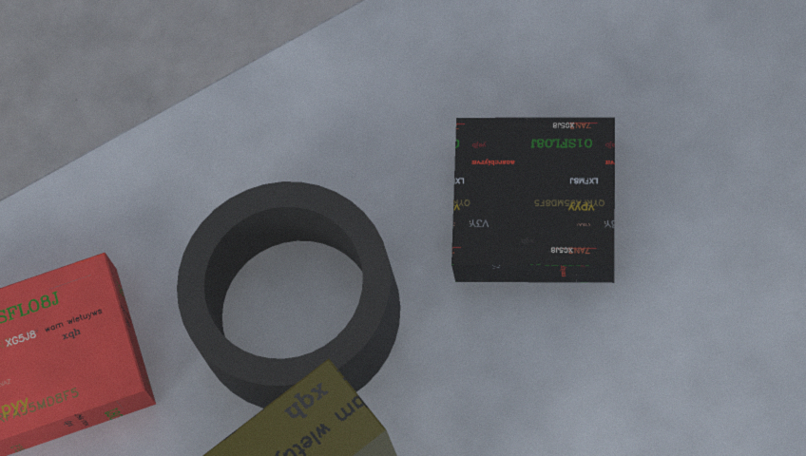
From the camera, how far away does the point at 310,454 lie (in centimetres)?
79.6

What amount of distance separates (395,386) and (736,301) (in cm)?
17.0

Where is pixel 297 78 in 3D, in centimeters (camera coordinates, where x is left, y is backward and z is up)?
(5.4, -104.8, 7.8)

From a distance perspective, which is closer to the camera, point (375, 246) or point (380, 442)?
point (380, 442)

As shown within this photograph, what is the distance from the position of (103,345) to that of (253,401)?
77 millimetres

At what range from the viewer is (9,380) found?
978 millimetres

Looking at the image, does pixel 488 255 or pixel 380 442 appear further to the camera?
pixel 488 255

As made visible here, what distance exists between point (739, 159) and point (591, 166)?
0.261 ft

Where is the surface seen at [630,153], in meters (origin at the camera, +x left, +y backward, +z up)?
(-0.114, -1.016, 0.037)

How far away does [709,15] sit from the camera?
1038 millimetres

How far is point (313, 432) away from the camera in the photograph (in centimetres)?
79.9

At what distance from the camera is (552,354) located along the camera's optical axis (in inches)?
38.72

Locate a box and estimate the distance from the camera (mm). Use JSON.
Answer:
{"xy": [534, 199], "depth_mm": 983}

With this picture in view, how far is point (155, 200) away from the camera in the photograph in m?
1.032

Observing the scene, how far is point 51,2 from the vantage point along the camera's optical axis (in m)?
2.146

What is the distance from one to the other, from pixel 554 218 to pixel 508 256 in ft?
0.097

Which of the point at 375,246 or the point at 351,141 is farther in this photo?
the point at 351,141

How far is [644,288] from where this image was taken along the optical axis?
991 millimetres
